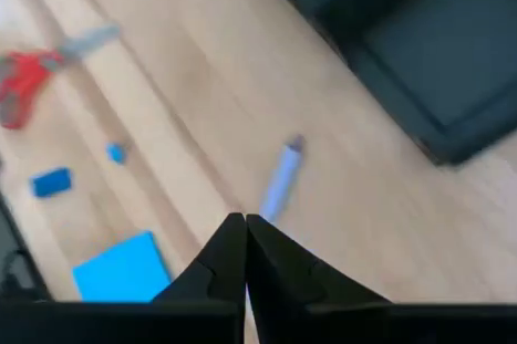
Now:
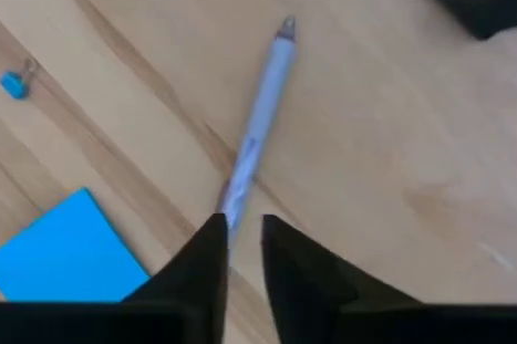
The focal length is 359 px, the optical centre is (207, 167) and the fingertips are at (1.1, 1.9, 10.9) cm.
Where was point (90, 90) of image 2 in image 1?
[163, 164]
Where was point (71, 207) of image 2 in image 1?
[136, 241]
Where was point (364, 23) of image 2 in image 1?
[353, 146]
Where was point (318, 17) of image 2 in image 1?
[319, 138]
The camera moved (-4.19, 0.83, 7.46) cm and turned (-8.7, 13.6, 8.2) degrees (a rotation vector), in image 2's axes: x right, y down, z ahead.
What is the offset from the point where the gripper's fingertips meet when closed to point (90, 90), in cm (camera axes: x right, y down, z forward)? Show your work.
Match in image 1: (163, 164)
Lens distortion: small
Without the rotation = (163, 164) rotated by (8.7, -13.6, -8.2) degrees = (67, 120)
Disparity in y = 120 - 90 = 30 px
Pixels from centre = 120 - 167 = -47 px
Depth = (focal length * move down - pixels from centre * move ahead) / disparity = (359 * 0.83 - (-47) * 7.46) / 30 = (297.97 - (-350.62)) / 30 = 648.59 / 30 = 21.6 cm
Right of the camera = (x - centre x) * depth / focal length = (90 - 207) * 21.6 / 359 = -7.0 cm
Down from the camera = (y - centre y) * depth / focal length = (90 - 167) * 21.6 / 359 = -4.6 cm
From the fingertips = (right, down, depth) - fingertips = (-7.0, -4.6, 21.6) - (1.1, 1.9, 10.9) = (-8.1, -6.5, 10.7) cm
Between the fingers? no
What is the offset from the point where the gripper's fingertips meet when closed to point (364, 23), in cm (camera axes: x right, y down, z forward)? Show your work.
Match in image 1: (353, 146)
Lens distortion: small
Without the rotation = (353, 146) rotated by (8.7, -13.6, -8.2) degrees = (255, 79)
Disparity in x = 255 - 364 = -109 px
Pixels from centre = 255 - 207 = 48 px
Depth = (focal length * move right - pixels from centre * move ahead) / disparity = (359 * (-4.19) - 48 * 7.46) / (-109) = (-1504.21 - 358.08) / (-109) = -1862.29 / (-109) = 17.1 cm
Right of the camera = (x - centre x) * depth / focal length = (364 - 207) * 17.1 / 359 = 7.5 cm
Down from the camera = (y - centre y) * depth / focal length = (23 - 167) * 17.1 / 359 = -6.9 cm
From the fingertips = (right, down, depth) - fingertips = (7.5, -6.9, 17.1) - (1.1, 1.9, 10.9) = (6.4, -8.8, 6.2) cm
Between the fingers? no
